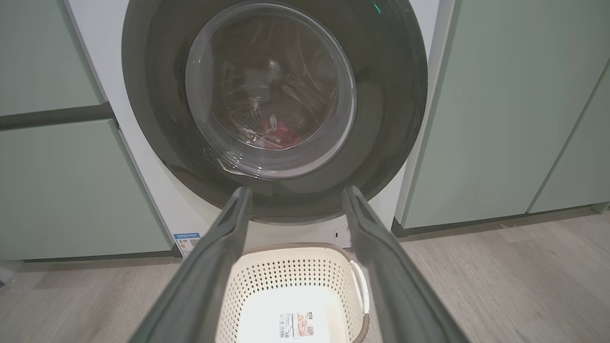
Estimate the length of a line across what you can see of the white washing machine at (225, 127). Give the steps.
True size ≈ 54.1 cm
Endpoints: (120, 127), (419, 127)
Size in pixels = 419 - 120 = 299 px
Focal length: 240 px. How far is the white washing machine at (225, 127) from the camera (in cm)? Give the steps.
Distance = focal length * true size / size in pixels = 240 * 54.1 / 299 = 43.4 cm
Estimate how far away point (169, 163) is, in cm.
46.3
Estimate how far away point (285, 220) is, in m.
0.517
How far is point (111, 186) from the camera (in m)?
0.519
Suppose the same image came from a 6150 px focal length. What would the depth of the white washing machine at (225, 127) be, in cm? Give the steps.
Distance = focal length * true size / size in pixels = 6150 * 54.1 / 299 = 1112.8 cm
